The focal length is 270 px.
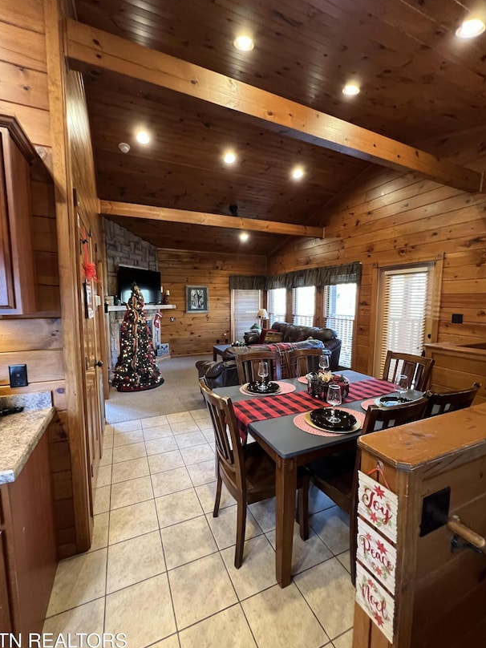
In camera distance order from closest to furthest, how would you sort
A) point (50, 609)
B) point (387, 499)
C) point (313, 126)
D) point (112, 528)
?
1. point (387, 499)
2. point (50, 609)
3. point (112, 528)
4. point (313, 126)

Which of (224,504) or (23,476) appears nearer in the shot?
(23,476)

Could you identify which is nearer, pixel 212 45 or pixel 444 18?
pixel 444 18

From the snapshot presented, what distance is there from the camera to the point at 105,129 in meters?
3.70

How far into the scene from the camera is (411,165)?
281 centimetres

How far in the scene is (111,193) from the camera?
4863 mm

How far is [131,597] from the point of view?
1.36 metres

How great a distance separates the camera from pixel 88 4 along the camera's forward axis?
2189 millimetres

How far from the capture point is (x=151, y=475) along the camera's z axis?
232 cm

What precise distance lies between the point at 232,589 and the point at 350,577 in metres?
0.64

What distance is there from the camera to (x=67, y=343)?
146 centimetres

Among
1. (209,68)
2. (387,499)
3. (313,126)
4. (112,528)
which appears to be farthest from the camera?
(209,68)

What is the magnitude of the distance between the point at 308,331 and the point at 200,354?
330 centimetres

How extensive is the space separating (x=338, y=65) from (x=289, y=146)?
1739 millimetres

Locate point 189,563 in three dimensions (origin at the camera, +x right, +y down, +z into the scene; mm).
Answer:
(-309, 1380, 1544)

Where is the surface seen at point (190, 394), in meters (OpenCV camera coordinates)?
(-0.84, 1.14, 4.33)

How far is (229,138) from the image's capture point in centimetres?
407

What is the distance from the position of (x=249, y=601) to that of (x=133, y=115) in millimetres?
4862

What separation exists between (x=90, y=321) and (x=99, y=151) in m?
3.18

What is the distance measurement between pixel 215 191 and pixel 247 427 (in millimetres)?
4698

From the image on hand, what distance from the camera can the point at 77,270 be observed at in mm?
1594

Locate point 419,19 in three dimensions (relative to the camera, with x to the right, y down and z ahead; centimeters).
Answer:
(126, -217, 203)
